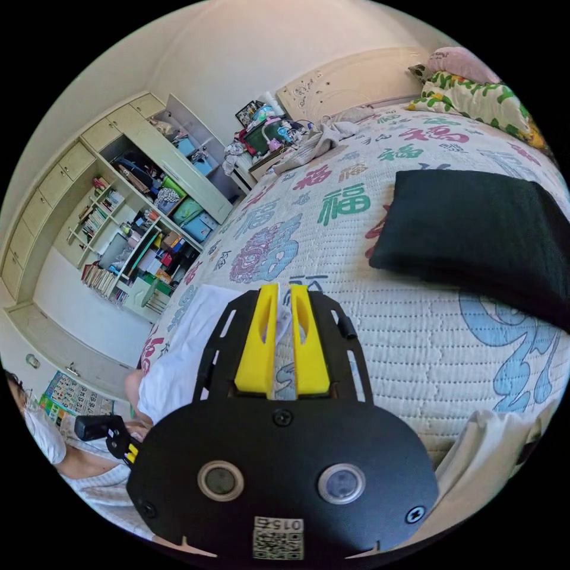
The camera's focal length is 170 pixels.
How far does the surface at (327, 420) lie from the point of view of this shot?
~0.043 m
What depth does the camera see the surface at (360, 311) at?
~0.156 m
Compare the depth of the surface at (371, 345) and the surface at (357, 295). Which is farther?
The surface at (357, 295)
how far apart the surface at (360, 311) and the surface at (357, 295)
~0.018 m
please estimate depth for the surface at (433, 268)
~0.104 m
Along the viewing direction, how far away is the surface at (405, 198)?
~0.150 m
How far back from the lens is the surface at (336, 344)?
~0.075 m
Estimate the true distance between the surface at (327, 420) and the surface at (371, 345).
~0.110 m
